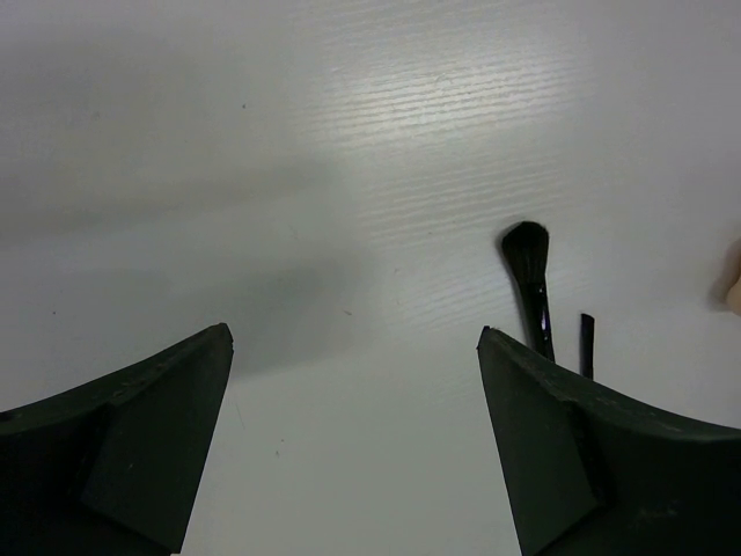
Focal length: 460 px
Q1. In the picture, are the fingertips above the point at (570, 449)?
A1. Yes.

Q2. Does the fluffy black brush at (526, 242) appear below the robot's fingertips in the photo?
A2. No.

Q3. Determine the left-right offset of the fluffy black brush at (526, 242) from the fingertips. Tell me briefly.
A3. About 8.6 centimetres right.

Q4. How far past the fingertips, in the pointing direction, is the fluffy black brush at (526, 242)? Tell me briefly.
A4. 8.3 centimetres more.

